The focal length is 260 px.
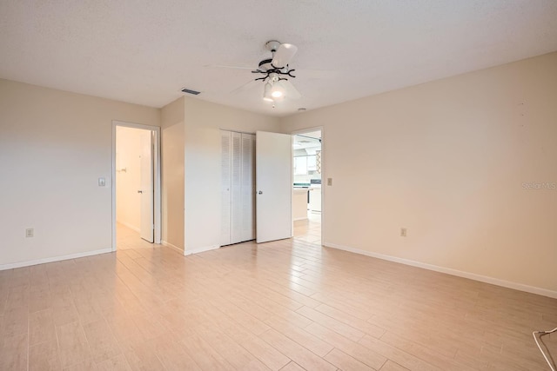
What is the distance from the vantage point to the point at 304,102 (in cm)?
418

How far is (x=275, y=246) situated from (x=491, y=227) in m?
2.95

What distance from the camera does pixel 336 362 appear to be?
1.67 meters

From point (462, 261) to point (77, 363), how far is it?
3744mm

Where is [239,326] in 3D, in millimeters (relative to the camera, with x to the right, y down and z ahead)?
(-307, 1117, 2080)

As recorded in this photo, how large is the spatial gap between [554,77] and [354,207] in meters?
2.56

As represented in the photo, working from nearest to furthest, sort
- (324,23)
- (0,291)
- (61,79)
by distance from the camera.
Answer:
(324,23)
(0,291)
(61,79)

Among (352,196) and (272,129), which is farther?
(272,129)

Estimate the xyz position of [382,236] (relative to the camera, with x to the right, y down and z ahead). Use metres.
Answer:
(1.51, 0.74, 3.80)

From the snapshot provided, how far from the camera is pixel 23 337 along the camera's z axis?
191cm

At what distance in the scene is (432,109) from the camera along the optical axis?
10.8ft

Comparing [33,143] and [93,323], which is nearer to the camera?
[93,323]

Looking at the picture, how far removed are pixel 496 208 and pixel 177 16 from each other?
360 cm

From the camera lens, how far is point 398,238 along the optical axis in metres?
3.65

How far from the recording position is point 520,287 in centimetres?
273

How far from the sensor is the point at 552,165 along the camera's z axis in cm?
256

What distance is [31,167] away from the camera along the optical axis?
3479 millimetres

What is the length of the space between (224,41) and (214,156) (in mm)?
2209

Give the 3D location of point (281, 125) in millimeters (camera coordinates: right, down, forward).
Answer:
(62, -1218, 5324)

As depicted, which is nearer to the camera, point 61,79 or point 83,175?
point 61,79

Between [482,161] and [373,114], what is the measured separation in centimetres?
150

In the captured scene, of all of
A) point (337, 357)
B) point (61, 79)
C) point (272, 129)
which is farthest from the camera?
point (272, 129)

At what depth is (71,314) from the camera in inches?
87.8
